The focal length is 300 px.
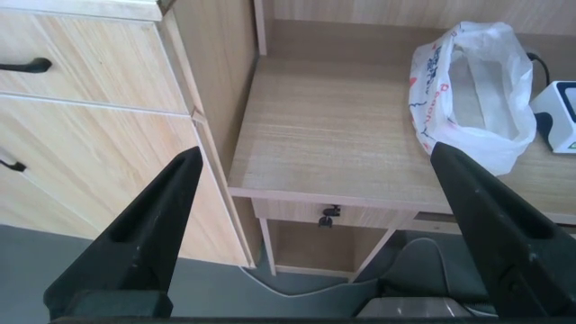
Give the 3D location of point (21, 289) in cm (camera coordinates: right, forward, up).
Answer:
(-96.1, 109.5, -43.7)

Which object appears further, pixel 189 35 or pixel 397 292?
pixel 397 292

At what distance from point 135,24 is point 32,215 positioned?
2.997 feet

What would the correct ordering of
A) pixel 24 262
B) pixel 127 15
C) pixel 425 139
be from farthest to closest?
1. pixel 24 262
2. pixel 425 139
3. pixel 127 15

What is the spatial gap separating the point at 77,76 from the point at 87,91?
2.4cm

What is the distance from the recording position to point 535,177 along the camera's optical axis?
0.484 meters

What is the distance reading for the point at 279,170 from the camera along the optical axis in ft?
1.594

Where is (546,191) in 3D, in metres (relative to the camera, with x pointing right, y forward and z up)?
(0.416, 0.471, -0.035)

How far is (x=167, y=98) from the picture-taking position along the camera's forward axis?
0.381 m

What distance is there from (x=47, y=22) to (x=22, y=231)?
1.290 meters

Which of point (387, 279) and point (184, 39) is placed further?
point (387, 279)

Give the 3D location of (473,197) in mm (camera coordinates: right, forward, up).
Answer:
(64, 101, -10)

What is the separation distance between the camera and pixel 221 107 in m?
0.486

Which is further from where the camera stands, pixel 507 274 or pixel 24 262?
pixel 24 262

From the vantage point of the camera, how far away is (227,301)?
1.049 metres

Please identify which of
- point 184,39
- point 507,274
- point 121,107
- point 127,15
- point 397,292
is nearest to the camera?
point 507,274

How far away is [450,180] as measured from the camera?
0.118 meters

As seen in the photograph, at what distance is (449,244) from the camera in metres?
1.156

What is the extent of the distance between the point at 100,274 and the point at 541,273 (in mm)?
108

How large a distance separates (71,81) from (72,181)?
343mm

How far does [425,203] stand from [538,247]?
1.344ft

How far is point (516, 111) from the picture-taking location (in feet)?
1.617

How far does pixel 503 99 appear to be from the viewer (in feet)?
1.828
